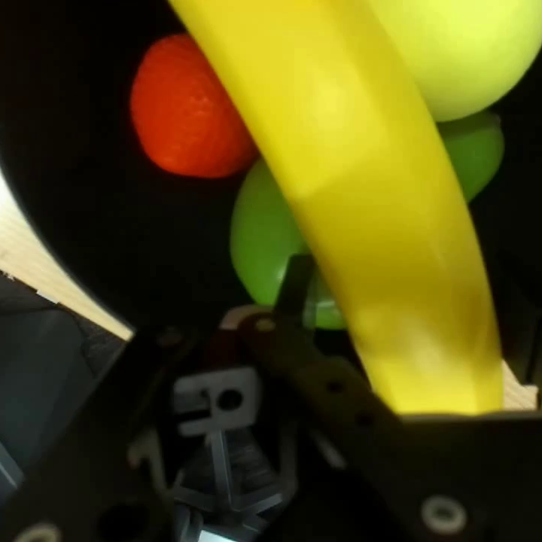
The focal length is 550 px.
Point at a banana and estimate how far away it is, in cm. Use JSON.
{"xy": [371, 177], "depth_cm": 12.6}
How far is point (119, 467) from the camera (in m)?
0.08
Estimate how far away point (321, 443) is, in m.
0.09
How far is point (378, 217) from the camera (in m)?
0.13
